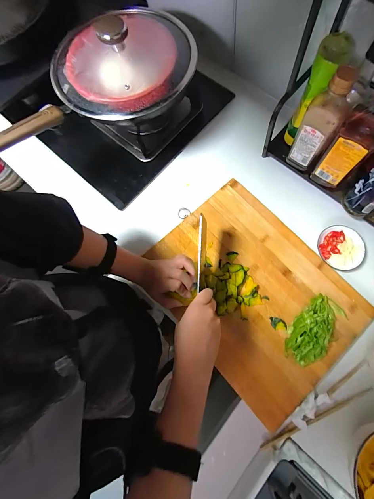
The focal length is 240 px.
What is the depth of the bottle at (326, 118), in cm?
45.5
